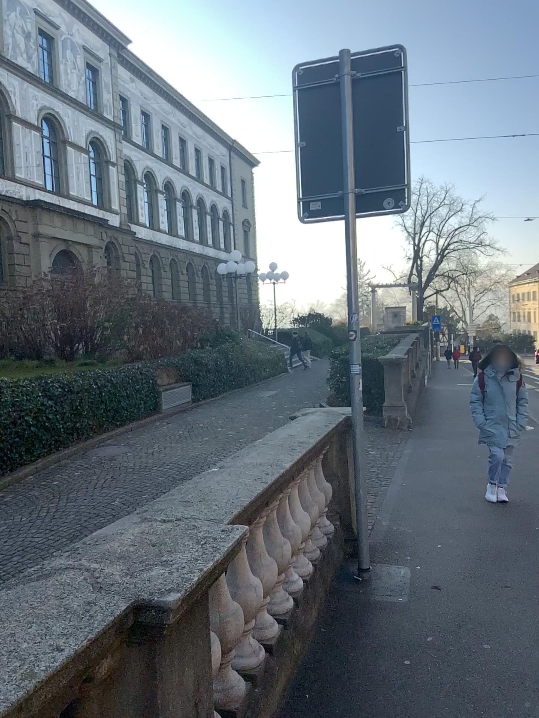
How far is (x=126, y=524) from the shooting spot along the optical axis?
1.69m

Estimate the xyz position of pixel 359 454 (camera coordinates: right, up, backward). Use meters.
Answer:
(0.61, -0.69, -3.98)

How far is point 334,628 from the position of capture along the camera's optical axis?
3.26 metres

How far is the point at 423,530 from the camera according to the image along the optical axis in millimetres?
4840

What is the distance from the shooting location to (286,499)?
3.06 meters

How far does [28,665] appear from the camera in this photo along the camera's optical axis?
1.00m

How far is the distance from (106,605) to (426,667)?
2249mm

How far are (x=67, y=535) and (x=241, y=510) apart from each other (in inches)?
22.3

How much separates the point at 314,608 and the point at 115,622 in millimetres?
2507

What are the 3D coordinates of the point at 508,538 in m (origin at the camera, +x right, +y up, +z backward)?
(1.87, -1.46, -4.66)

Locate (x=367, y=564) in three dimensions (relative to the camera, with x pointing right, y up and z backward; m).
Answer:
(0.68, -1.46, -4.09)

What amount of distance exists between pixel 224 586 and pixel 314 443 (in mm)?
1089

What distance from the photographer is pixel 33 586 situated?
1266 millimetres

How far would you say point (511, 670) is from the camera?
2.85 meters

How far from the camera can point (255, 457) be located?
2.68 m

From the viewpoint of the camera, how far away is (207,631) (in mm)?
1761
